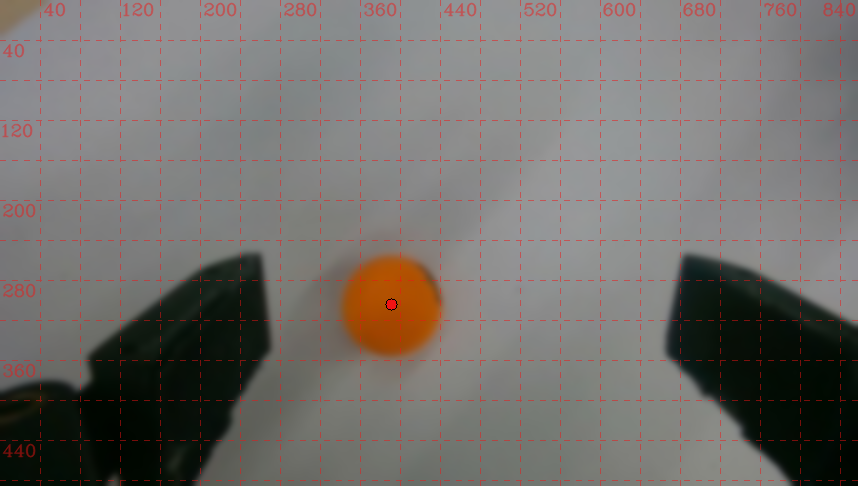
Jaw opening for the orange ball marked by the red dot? 3.8 cm
